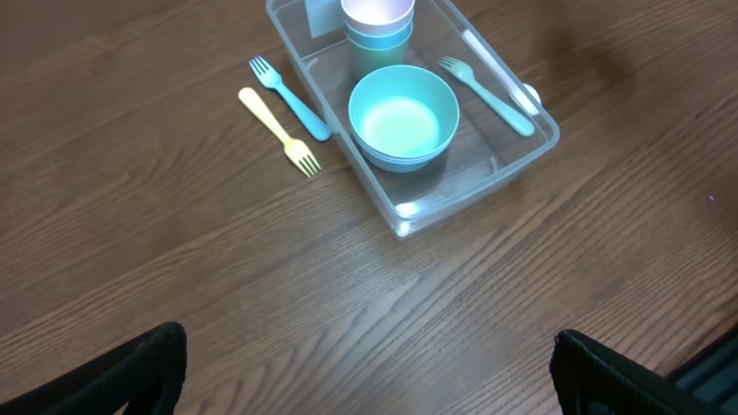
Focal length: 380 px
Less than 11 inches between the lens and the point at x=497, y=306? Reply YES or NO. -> NO
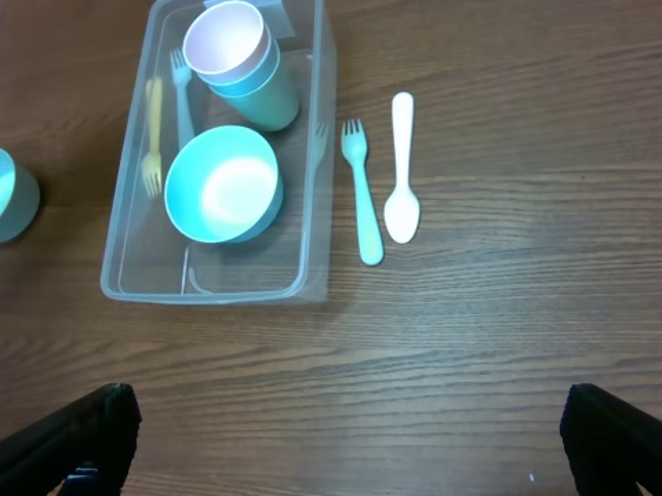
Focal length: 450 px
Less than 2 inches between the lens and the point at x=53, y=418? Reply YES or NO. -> NO
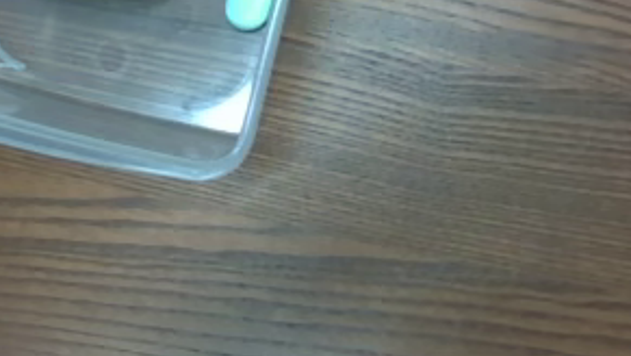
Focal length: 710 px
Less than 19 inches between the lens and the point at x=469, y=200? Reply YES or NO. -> YES
